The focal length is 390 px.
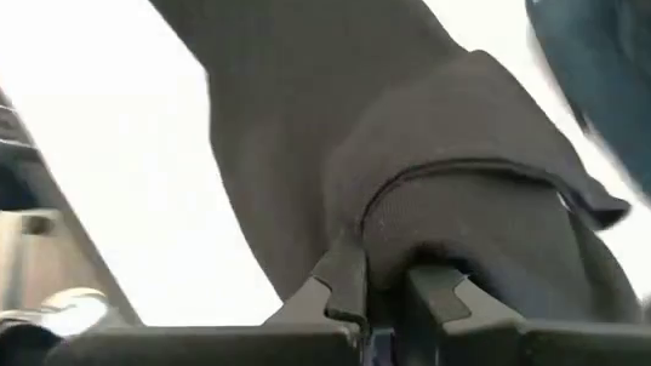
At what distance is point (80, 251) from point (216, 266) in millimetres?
119

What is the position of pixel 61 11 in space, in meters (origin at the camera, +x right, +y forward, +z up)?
(-0.238, 0.352, 0.155)

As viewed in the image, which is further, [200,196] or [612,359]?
[200,196]

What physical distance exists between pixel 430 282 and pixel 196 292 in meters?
0.284

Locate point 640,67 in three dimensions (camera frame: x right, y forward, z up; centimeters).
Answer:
(22.7, 27.4, 8.3)

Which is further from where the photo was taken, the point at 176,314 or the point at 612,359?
the point at 176,314

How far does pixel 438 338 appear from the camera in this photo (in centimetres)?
6.3

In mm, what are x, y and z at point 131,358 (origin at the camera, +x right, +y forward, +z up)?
(-17, 35, -15)

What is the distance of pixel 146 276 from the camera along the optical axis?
325mm

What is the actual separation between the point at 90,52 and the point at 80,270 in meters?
0.190

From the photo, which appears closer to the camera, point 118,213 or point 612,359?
point 612,359

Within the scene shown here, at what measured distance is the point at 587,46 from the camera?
28.6cm

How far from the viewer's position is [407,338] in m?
0.083

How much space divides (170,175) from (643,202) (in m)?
0.381

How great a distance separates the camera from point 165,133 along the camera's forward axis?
336mm

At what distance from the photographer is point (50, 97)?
34.8 centimetres

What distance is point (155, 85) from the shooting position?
0.341m

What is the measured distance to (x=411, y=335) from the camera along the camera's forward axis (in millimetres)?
81

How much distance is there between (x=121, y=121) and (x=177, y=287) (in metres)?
0.151

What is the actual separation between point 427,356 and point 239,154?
10.56 inches

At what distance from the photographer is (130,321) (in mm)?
322
